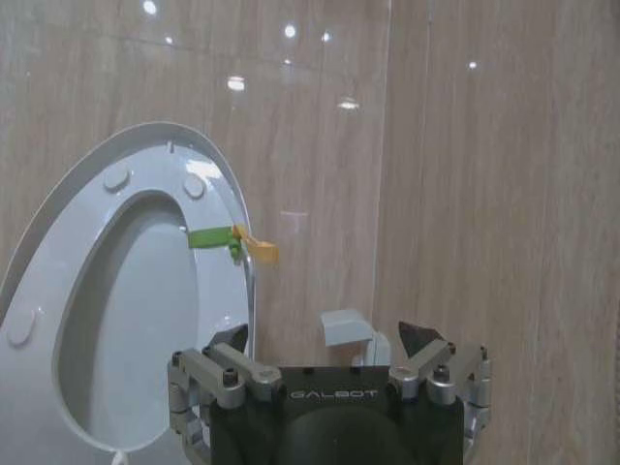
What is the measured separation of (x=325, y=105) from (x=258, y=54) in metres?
0.21

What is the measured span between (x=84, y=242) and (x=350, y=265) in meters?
0.56

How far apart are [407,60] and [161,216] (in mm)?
613

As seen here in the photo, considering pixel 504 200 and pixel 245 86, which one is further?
pixel 245 86

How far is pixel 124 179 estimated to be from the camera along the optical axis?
1.739ft

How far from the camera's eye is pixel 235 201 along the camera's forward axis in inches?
21.44

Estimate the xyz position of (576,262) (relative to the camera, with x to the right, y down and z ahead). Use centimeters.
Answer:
(24.1, 1.7, 28.6)

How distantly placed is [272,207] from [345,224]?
19.0 cm

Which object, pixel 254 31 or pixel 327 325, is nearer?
pixel 327 325

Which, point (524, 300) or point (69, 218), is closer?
point (524, 300)

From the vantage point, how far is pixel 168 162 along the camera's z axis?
0.56 metres

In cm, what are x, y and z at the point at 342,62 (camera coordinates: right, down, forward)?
(7.9, -35.7, 85.4)

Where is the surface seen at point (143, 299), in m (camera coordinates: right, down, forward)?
(-0.294, 0.081, 0.544)

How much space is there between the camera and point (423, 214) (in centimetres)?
61.6

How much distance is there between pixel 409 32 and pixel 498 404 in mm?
649

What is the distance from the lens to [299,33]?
84.8cm

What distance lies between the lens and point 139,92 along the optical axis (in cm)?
80.1

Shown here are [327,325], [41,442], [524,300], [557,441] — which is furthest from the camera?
[327,325]

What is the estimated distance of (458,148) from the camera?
508 mm

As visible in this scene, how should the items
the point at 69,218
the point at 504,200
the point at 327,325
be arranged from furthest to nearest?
the point at 327,325, the point at 69,218, the point at 504,200

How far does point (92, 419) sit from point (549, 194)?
2.133 ft

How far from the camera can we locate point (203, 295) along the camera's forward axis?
19.46 inches

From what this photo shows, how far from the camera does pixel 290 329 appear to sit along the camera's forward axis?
0.79 meters
